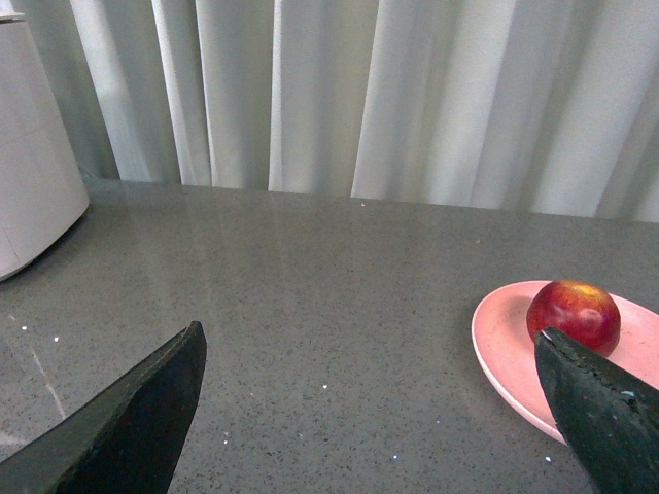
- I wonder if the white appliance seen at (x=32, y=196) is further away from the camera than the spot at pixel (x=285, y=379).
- Yes
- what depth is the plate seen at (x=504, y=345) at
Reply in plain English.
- 42.7 cm.
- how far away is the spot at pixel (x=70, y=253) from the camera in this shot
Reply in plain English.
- The depth is 59.2 cm.
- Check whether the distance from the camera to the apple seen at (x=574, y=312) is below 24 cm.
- No
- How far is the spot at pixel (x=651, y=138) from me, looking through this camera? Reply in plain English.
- Looks like 62.4 cm.
